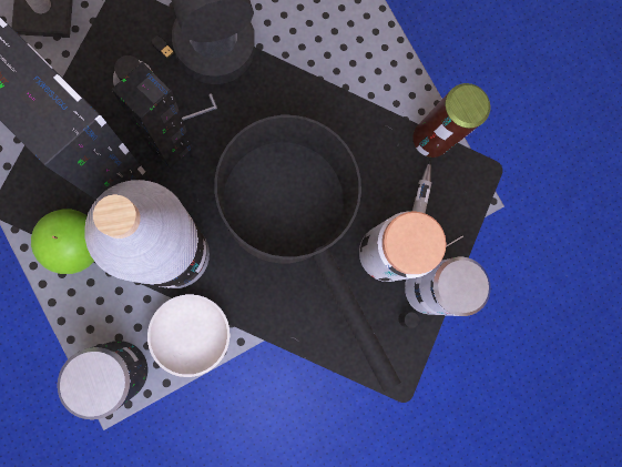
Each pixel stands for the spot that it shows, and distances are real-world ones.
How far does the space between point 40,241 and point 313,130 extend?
34.2cm

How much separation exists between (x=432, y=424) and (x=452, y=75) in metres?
1.034

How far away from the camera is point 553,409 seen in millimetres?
1571

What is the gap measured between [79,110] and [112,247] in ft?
0.347

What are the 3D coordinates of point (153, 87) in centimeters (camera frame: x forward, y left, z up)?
(51.9, 15.2, 14.1)

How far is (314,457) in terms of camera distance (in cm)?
148.0

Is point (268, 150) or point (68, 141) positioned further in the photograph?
point (268, 150)

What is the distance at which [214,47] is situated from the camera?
2.183ft

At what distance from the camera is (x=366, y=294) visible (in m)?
0.713

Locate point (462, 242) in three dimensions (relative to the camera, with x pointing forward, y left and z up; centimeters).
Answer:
(73.6, -20.6, -1.2)

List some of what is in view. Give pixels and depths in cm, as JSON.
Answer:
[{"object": "bowl", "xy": [189, 335], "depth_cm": 67.7}, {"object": "bottle", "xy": [145, 236], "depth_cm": 41.8}, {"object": "can", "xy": [451, 120], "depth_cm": 61.8}]

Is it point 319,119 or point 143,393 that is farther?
point 319,119

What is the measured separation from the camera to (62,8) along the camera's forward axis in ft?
2.304

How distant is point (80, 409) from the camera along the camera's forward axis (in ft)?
1.816

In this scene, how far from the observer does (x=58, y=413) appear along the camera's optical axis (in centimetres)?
142.2

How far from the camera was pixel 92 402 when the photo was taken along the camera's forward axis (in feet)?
1.823

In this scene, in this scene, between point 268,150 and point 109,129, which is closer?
point 109,129

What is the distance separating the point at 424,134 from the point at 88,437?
1.231 m
